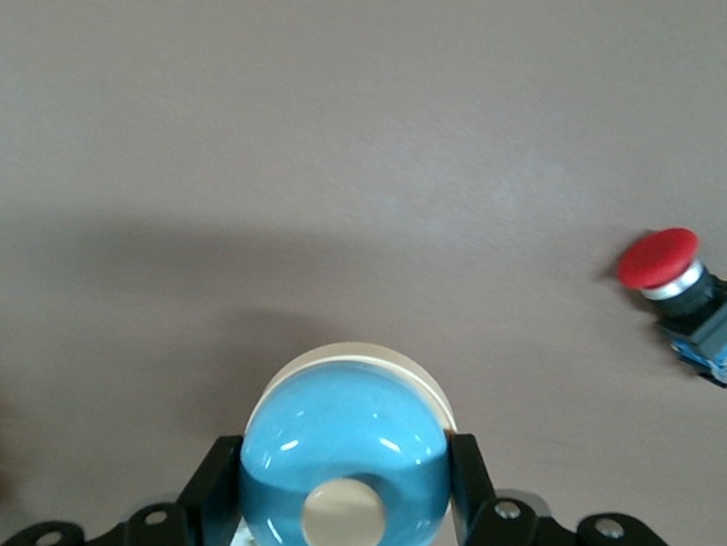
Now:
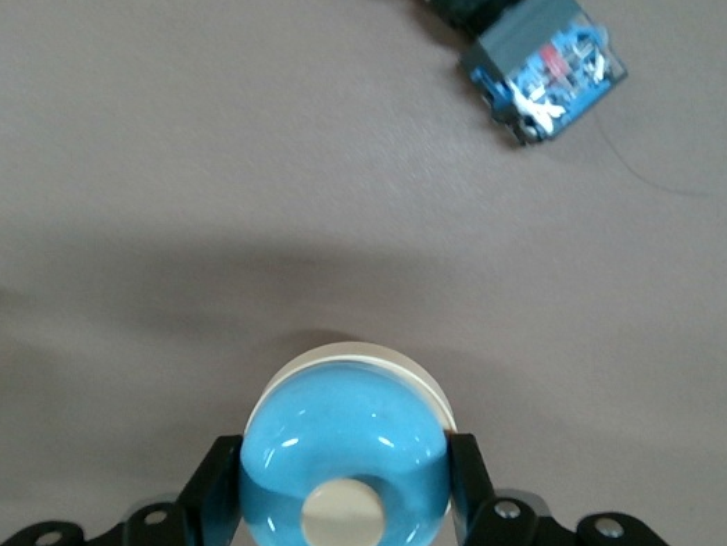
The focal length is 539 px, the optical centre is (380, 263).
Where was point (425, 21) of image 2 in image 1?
[634, 295]
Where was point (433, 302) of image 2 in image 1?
[635, 483]
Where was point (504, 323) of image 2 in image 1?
[684, 494]
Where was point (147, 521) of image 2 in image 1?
on the gripper
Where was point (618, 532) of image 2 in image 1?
on the gripper
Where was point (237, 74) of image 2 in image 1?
[505, 338]
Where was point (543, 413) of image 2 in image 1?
out of view
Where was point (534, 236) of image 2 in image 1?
[705, 435]
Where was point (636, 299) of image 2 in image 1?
out of view
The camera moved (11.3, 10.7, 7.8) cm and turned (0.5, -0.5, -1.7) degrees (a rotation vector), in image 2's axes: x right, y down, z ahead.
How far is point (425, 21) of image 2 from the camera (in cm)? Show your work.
In image 1: (634, 295)
Lens distortion: small
With the camera's turn undone = (634, 295) rotated by (-0.5, 0.5, 1.7) degrees = (639, 307)
Parallax in y = 307 - 21 = 286 px
Pixels from centre = 307 - 263 = 44 px
Depth = (focal length * move down - pixels from centre * move ahead) / parallax = (539 * 10.7 - 44 * 7.8) / 286 = (5767.3 - 343.2) / 286 = 5424.1 / 286 = 19.0 cm
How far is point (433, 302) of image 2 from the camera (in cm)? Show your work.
In image 1: (635, 483)
Lens distortion: small
With the camera's turn undone = (635, 483) rotated by (-0.5, 0.5, 1.7) degrees = (635, 497)
Parallax in x = 635 - 433 = 202 px
Pixels from centre = 635 - 380 = 255 px
Depth = (focal length * move right - pixels from centre * move ahead) / parallax = (539 * 11.3 - 255 * 7.8) / 202 = (6090.7 - 1989) / 202 = 4101.7 / 202 = 20.3 cm
